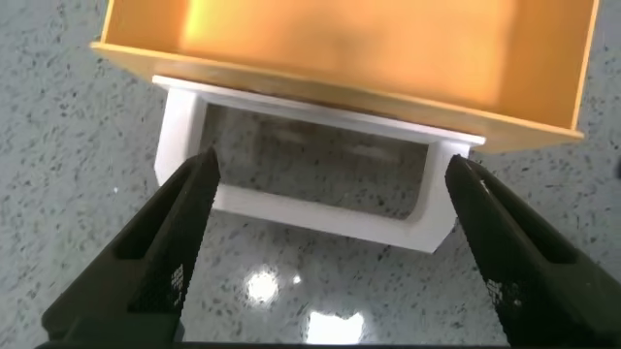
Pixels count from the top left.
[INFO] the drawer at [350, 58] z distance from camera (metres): 0.17
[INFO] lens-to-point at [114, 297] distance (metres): 0.07
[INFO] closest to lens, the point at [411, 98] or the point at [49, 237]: point at [411, 98]
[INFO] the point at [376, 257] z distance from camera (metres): 0.18
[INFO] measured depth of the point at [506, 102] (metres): 0.16
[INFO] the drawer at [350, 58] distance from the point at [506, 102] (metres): 0.08
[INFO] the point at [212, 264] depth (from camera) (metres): 0.19
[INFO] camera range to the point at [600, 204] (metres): 0.18
